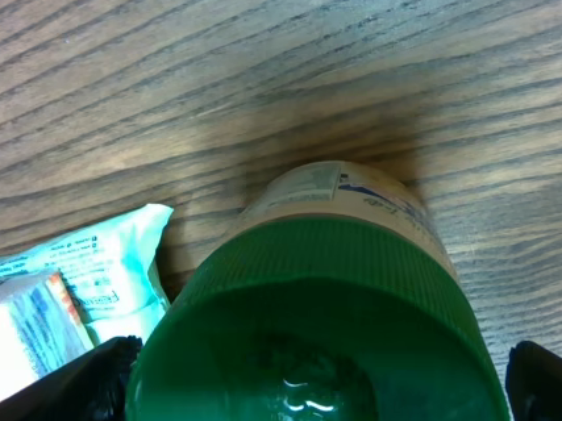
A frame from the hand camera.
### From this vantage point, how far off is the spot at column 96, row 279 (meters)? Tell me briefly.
0.141 metres.

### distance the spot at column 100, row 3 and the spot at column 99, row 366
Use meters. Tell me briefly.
Just about 0.112 metres.

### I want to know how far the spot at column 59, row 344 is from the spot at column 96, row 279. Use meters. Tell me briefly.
Around 0.021 metres, point to point.

